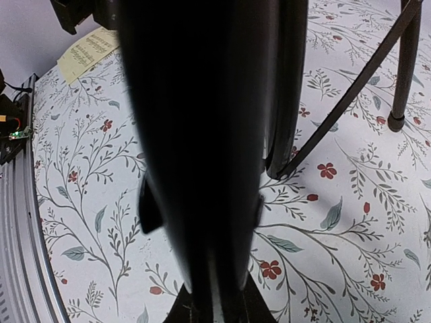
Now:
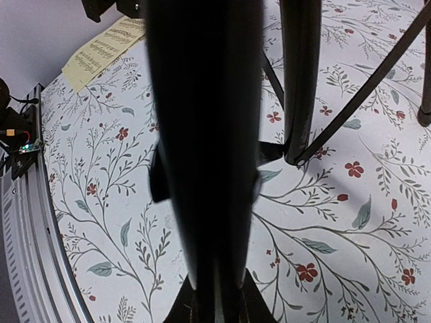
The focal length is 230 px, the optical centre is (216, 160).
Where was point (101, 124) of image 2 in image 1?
[88, 115]
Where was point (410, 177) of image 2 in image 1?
[386, 182]
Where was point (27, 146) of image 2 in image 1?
[17, 133]
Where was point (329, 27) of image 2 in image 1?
[317, 33]
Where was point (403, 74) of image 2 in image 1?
[388, 81]
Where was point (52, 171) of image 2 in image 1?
[38, 158]
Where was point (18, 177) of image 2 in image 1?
[6, 163]
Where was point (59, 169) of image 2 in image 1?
[45, 157]
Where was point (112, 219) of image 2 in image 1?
[88, 205]
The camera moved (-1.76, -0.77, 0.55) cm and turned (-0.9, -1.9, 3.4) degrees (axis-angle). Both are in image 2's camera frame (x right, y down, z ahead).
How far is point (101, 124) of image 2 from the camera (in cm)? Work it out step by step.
Same point in image 1: (88, 115)
Lens distortion: too large to triangulate
Depth by eye ≈ 28.8 cm
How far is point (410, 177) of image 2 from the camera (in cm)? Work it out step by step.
Same point in image 1: (386, 182)
Lens distortion: too large to triangulate
Depth by eye ≈ 15.5 cm
